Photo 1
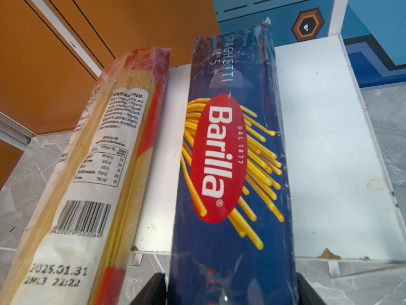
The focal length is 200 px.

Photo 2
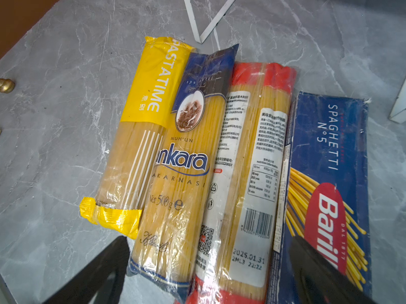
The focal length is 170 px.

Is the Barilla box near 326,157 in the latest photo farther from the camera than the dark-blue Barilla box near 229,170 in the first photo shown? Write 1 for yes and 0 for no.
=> 1
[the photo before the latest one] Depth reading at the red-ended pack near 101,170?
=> 5.5 inches
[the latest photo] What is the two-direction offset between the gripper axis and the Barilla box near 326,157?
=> Right by 4.4 inches; up by 0.3 inches
